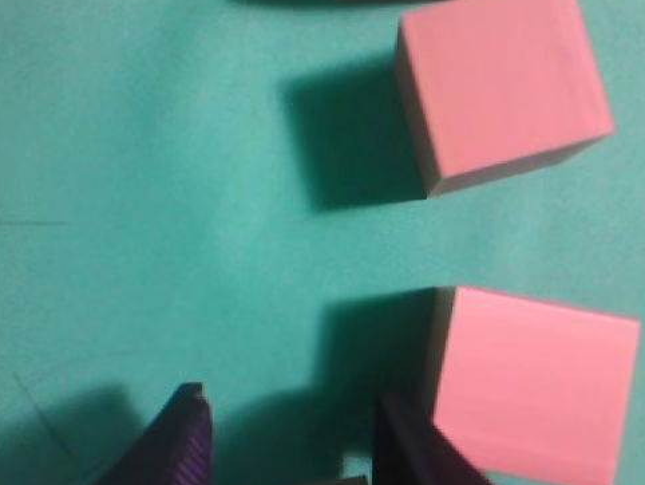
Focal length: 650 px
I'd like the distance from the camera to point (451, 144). 118 mm
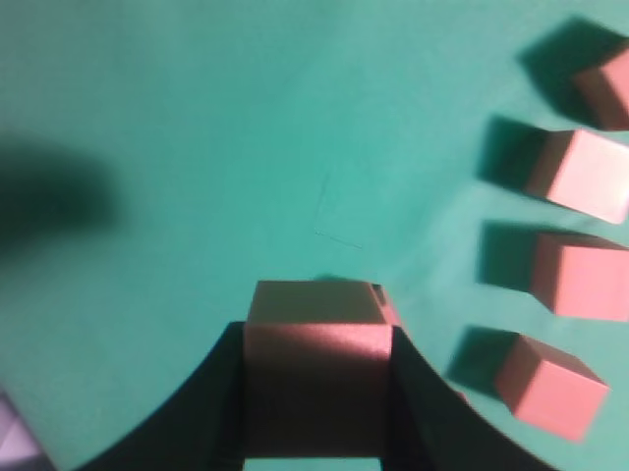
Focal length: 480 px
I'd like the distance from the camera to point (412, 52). 223 mm
